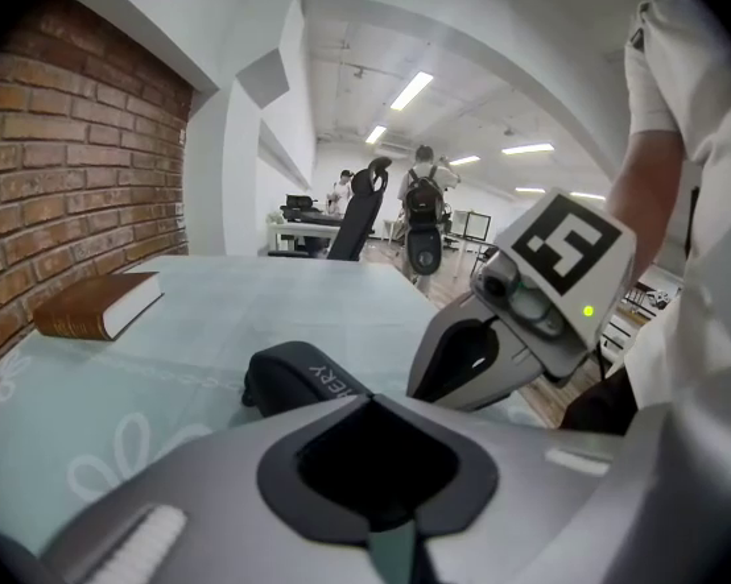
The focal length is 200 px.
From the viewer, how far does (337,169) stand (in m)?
4.817

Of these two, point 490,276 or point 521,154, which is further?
point 521,154

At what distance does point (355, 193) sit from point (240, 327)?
0.897 meters

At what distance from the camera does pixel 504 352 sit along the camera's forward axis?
0.394 feet

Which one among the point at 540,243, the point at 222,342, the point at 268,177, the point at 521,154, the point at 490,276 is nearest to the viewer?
the point at 540,243

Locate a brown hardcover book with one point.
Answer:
[94,307]

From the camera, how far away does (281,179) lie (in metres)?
2.521

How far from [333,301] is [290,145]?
101.01 inches

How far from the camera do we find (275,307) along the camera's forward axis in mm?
305

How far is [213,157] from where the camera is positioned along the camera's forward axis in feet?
2.024

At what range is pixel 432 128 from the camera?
3482mm

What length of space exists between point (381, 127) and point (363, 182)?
428.0 centimetres

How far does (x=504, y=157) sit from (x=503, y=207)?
5.050ft

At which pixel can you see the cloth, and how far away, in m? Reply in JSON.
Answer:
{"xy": [243, 321], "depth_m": 0.258}

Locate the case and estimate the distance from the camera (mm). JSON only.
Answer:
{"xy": [293, 372], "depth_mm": 126}

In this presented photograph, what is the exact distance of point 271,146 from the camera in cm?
163.5

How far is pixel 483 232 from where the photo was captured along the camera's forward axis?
3.022 metres

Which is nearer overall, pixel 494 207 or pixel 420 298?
pixel 420 298

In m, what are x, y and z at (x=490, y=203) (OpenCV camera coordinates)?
(3.451, -2.482, 4.782)

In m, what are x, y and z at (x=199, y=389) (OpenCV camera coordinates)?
(-0.157, 0.091, 0.142)
